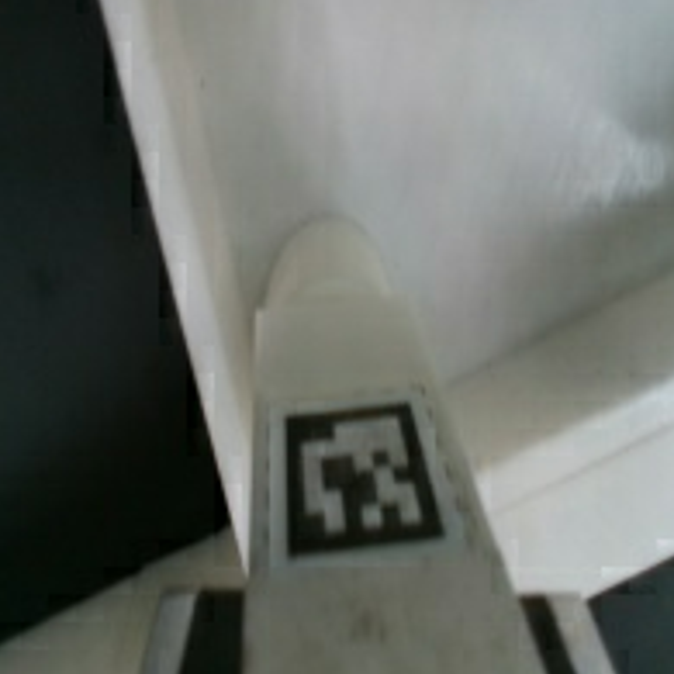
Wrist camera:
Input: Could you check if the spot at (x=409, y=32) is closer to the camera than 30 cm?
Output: Yes
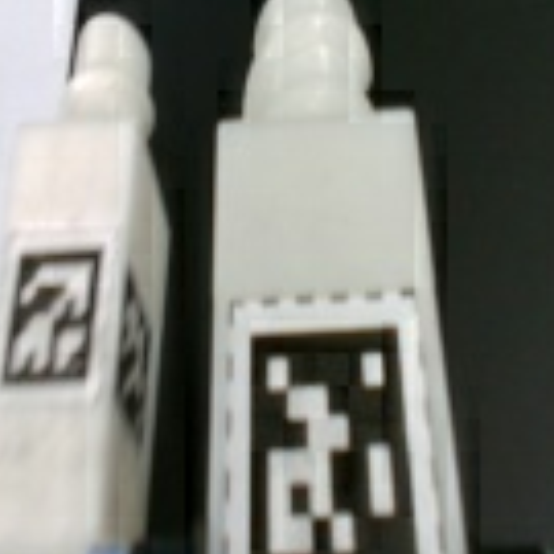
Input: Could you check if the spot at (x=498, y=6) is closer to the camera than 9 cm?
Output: No
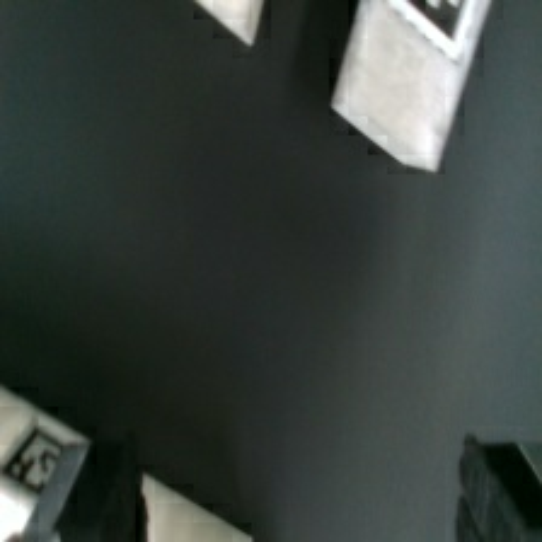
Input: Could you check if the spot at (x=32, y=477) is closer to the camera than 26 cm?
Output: Yes
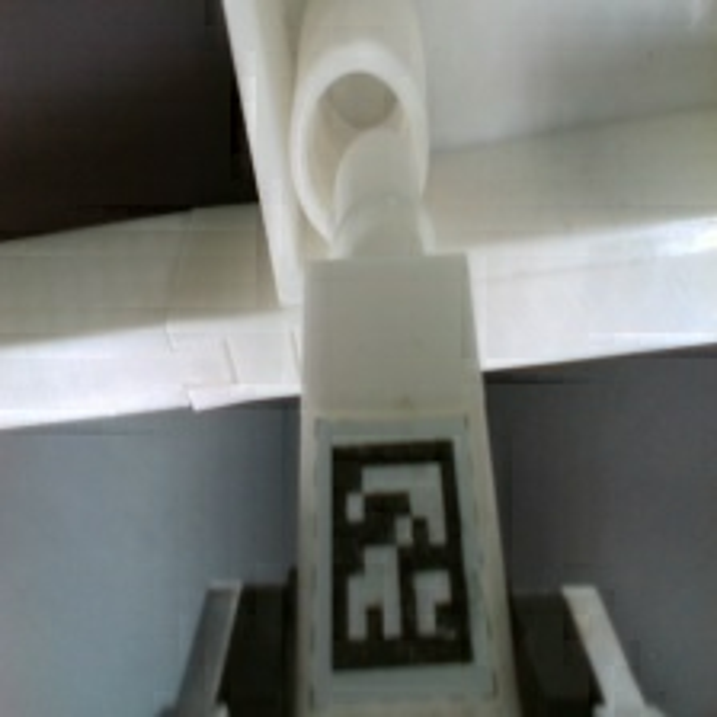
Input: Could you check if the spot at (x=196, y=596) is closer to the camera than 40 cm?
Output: Yes
